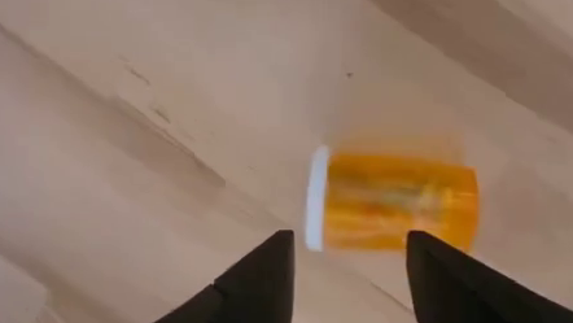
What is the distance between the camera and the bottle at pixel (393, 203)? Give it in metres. 0.160
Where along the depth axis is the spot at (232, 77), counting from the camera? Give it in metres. 0.206
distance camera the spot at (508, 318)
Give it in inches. 2.4
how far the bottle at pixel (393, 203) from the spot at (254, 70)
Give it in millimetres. 92
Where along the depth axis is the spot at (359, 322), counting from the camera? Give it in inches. 9.0
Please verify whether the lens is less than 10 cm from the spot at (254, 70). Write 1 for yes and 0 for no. 0
